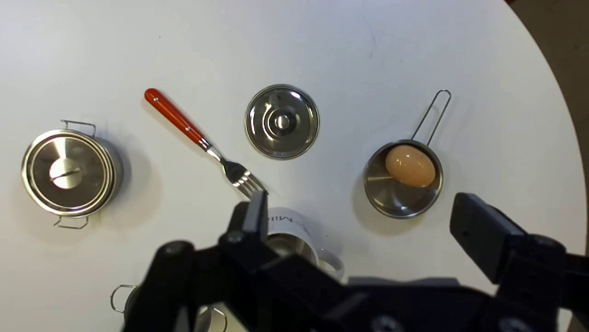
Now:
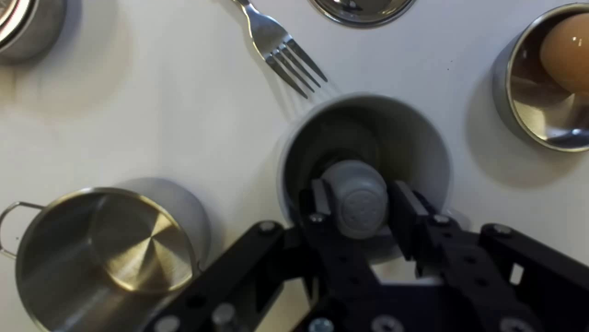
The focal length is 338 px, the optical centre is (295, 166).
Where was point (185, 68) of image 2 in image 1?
[191, 194]
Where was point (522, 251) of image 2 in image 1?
on the gripper
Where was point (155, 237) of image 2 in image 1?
hidden
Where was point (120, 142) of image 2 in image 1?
[160, 238]
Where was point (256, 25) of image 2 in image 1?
[226, 167]
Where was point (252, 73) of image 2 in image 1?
[229, 192]
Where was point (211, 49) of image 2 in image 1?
[205, 182]
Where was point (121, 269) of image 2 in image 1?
hidden
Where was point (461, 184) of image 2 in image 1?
[355, 237]
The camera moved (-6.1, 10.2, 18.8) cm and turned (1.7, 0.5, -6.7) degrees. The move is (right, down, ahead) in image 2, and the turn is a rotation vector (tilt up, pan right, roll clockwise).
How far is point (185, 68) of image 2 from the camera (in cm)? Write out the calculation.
Same point in image 1: (191, 194)
Lens distortion: small
With the camera's turn undone = (191, 194) rotated by (-1.7, -0.5, 6.7) degrees = (184, 192)
Shift in y = 192 − 68 = 124 px
Pixels from centre = 192 − 166 = 26 px
Depth = (focal length × move down − pixels from centre × move ahead) / shift = (338 × 10.2 − 26 × 18.8) / 124 = (3447.6 − 488.8) / 124 = 2958.8 / 124 = 23.9 cm
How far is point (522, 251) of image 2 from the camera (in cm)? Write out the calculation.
Same point in image 1: it moves with the camera, so can't triangulate
Depth ≈ 10.9 cm
